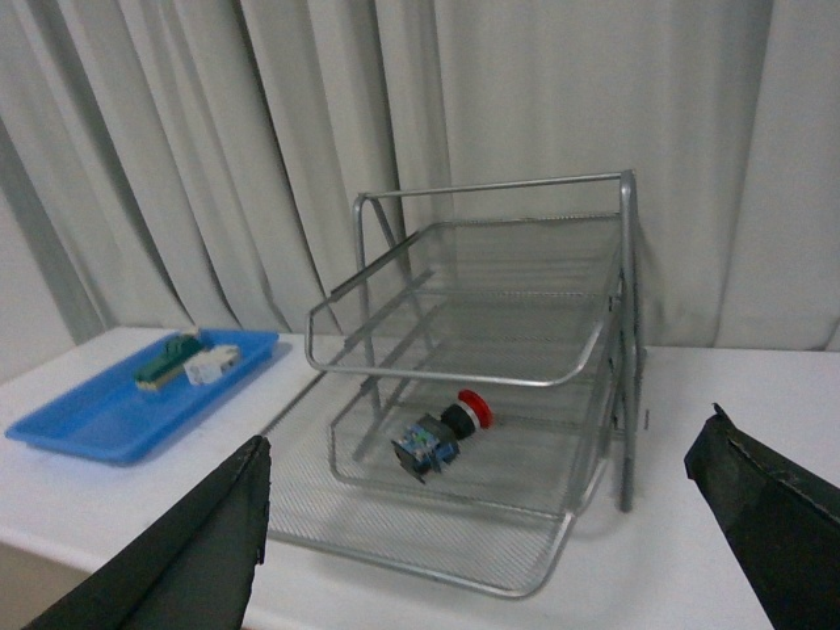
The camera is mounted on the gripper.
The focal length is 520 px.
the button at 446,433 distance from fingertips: 42.1 cm
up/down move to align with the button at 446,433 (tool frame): down by 28.2 cm
